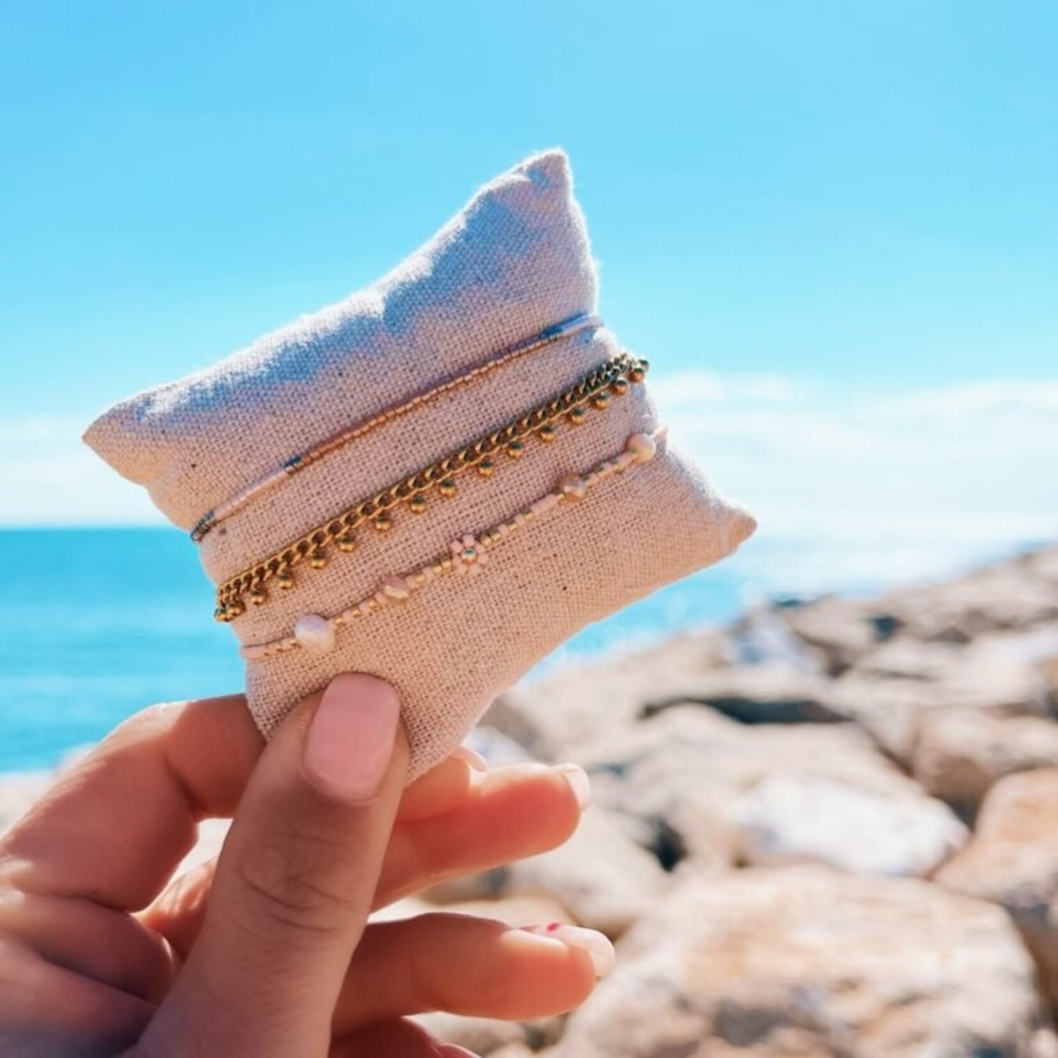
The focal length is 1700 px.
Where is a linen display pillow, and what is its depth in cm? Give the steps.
Position in the image: (428, 469)
Endpoints: (206, 569), (645, 368)
Apparent size = sqrt((645 - 206)^2 + (569 - 368)^2) = 483 px
Actual size: about 6.7 cm
Depth = focal length * actual size / apparent size = 1700 * 6.7 / 483 = 23.6 cm
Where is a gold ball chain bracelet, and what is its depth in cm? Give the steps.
Position in the image: (423, 483)
Endpoints: (214, 613), (645, 362)
Apparent size = sqrt((645 - 214)^2 + (613 - 362)^2) = 499 px
Actual size: about 6.9 cm
Depth = focal length * actual size / apparent size = 1700 * 6.9 / 499 = 23.5 cm
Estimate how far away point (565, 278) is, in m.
0.243
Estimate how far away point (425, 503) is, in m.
0.232
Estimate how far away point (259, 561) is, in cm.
23.5
